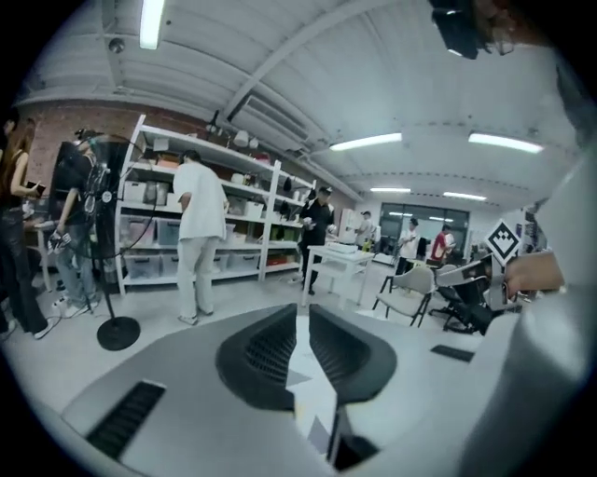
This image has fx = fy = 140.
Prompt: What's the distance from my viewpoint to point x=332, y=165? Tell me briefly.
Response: In camera coordinates, point x=332, y=165 has a depth of 3.85m.

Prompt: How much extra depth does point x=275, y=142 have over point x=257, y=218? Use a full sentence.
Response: The depth of point x=275, y=142 minus the depth of point x=257, y=218 comes out to 0.34m.

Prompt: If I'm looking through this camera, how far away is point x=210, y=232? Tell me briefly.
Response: From the lens, point x=210, y=232 is about 1.00m away.

